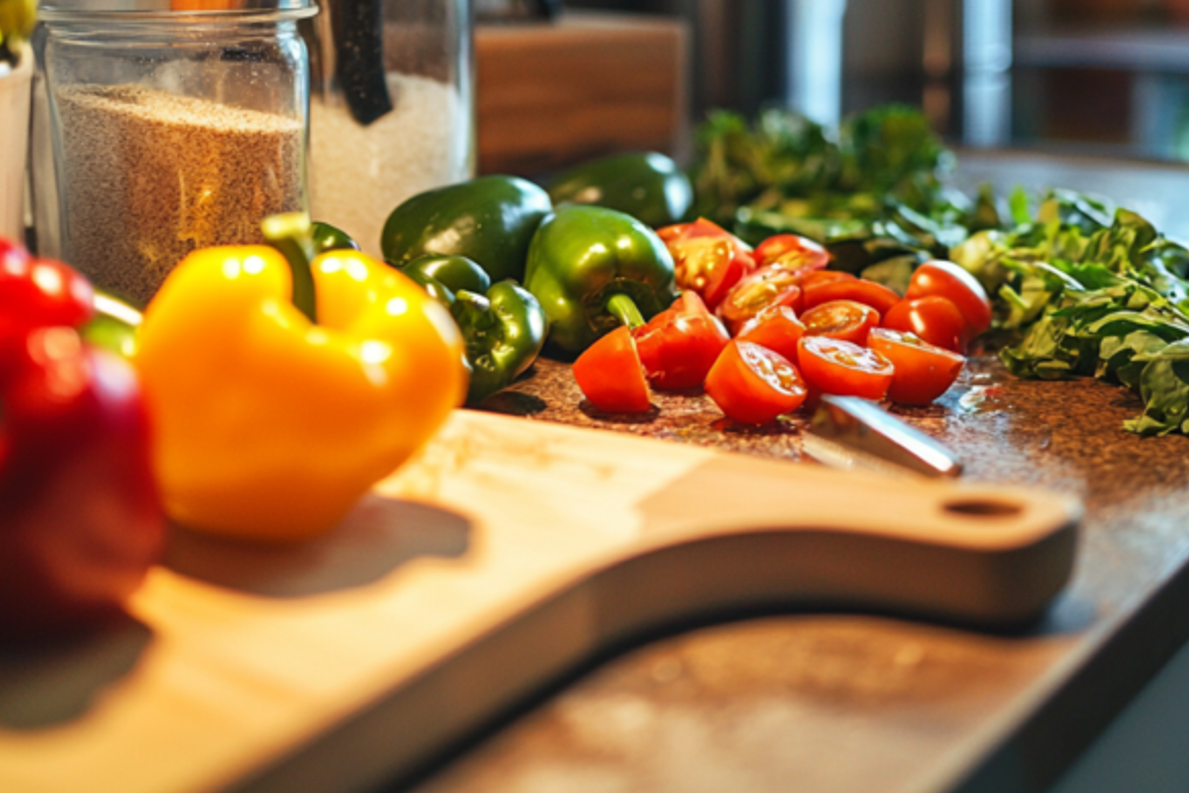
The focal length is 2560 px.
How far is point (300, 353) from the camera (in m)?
0.698
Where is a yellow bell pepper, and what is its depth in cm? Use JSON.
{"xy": [290, 388], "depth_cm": 69.5}
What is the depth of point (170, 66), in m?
0.872
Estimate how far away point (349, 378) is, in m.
0.700
